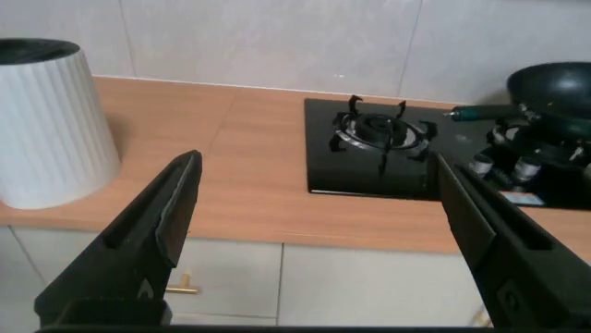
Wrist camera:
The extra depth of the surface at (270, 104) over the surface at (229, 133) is 0.135 metres.
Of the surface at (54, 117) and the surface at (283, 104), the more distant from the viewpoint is the surface at (283, 104).
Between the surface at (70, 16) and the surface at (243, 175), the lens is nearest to the surface at (243, 175).
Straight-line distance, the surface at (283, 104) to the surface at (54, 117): 0.483 metres.
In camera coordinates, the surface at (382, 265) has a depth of 0.495 metres.
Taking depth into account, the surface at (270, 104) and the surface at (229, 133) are 0.178 metres apart.
